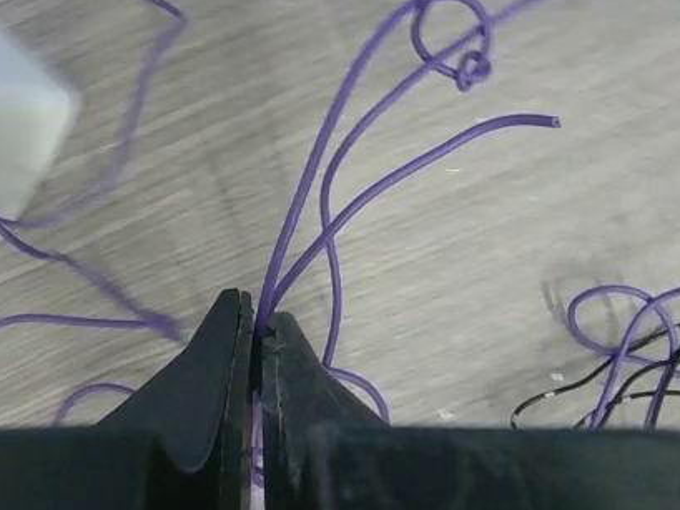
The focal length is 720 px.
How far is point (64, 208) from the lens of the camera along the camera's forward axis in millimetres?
192

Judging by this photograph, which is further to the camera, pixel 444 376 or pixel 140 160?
pixel 444 376

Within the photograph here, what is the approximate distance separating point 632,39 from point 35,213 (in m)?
0.172

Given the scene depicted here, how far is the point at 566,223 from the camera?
212mm

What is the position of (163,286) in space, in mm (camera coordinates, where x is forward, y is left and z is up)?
(199, 50, -9)

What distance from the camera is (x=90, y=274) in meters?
0.196

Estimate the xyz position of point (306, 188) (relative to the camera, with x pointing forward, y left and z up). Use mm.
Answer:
(200, 10, 19)

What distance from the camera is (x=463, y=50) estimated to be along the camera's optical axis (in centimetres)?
19.9

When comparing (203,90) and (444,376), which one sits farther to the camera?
(444,376)

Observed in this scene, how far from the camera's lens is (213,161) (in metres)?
0.196

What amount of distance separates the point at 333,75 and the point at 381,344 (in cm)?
7.8

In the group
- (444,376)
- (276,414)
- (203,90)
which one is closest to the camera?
(276,414)

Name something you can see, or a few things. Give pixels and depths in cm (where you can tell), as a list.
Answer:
- purple strand [340,152]
- black strand [669,367]
- small knot [464,58]: 20.0 cm

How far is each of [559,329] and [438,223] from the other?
4.9 centimetres

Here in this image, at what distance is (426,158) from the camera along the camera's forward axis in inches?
8.00

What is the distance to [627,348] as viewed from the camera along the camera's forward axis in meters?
0.220

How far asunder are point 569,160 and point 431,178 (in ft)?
0.130

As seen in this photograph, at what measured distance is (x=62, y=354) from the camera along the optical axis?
199mm
